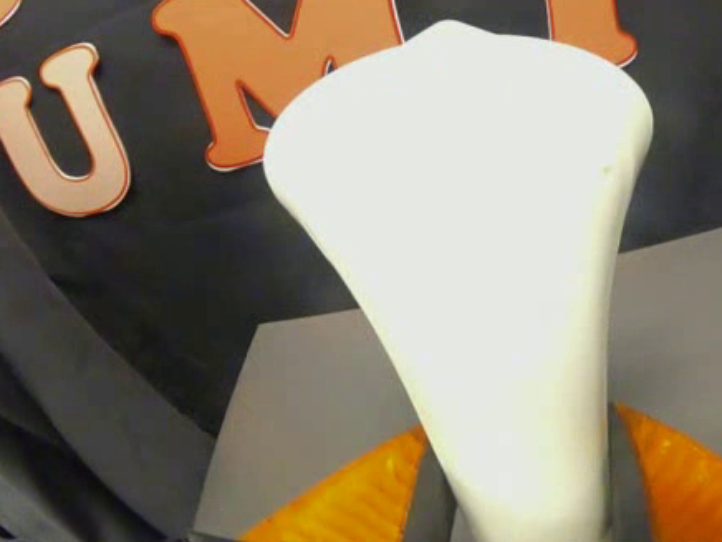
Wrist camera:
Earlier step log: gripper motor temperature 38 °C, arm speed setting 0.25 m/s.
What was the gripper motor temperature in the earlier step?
The gripper motor temperature was 38 °C.

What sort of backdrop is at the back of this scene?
It is a black backdrop that looks like fabric.

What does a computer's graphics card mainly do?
It mainly works out and produces the images shown on a screen.

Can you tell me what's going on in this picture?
A smooth white object with a wide, rounded top and a narrower lower part fills the middle of the view, between two orange gripper pads. Behind it is a dark backdrop with large orange letters, including a U and an M. A flat grey area shows on both sides of the white object.

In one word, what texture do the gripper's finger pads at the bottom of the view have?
Ridged

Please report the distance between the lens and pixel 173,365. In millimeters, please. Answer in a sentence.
It's about 1138 mm away.

